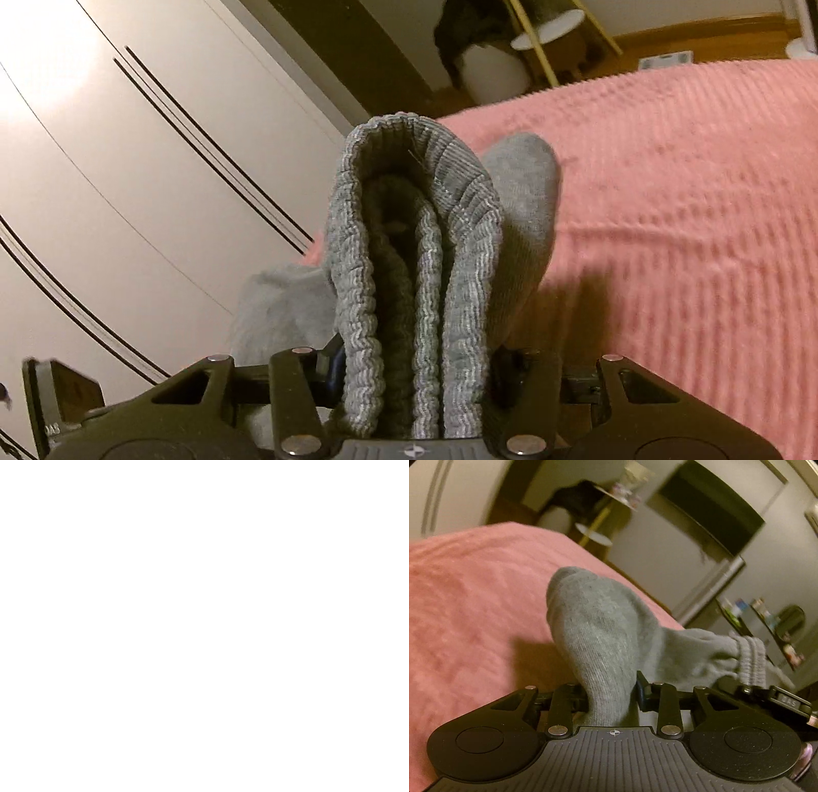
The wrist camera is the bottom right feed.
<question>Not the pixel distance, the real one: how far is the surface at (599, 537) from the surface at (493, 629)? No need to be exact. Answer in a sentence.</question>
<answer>I get 6 feet.</answer>
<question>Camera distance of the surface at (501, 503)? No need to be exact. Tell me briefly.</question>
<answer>About 5 feet from the camera.</answer>
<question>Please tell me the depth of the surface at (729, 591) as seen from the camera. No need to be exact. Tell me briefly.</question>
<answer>Approximately 6 feet.</answer>
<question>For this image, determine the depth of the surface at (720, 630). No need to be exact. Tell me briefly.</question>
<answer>5 feet, roughly.</answer>
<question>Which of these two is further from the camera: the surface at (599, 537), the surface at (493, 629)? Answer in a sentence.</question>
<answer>The surface at (599, 537) is the farther one.</answer>
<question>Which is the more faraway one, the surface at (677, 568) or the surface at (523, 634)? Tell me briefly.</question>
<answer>The surface at (677, 568), by depth.</answer>
